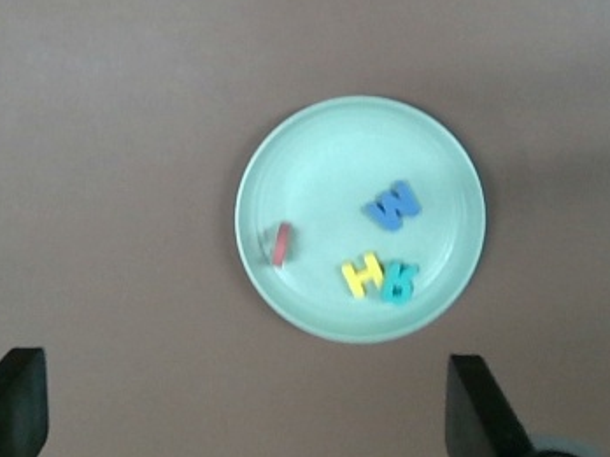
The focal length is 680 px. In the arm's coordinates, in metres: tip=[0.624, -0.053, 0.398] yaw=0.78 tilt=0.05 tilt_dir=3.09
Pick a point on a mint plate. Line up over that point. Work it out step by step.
Mint plate: pixel (312, 160)
Going straight down, the gripper lands at: (294, 180)
Offset right in the picture ≈ 0.015 m
Offset up in the picture ≈ 0.016 m
Picture right, in the arm's axes = (cos(yaw), sin(yaw)) = (cos(0.78), sin(0.78)) = (0.711, 0.703)
Picture up, in the arm's axes = (-sin(yaw), cos(yaw)) = (-0.703, 0.711)
Move = offset right × picture right + offset up × picture up = 0.015 × (0.711, 0.703) + 0.016 × (-0.703, 0.711) = (-0.001, 0.022) m
Target = tip + move = (0.624, -0.053) + (-0.001, 0.022) = (0.623, -0.031) m
Distance to move = √((-0.001)² + 0.022²) = 0.022 m
Lined up already (within 0.02 m)? 0.022 ≥ 0.02, so no
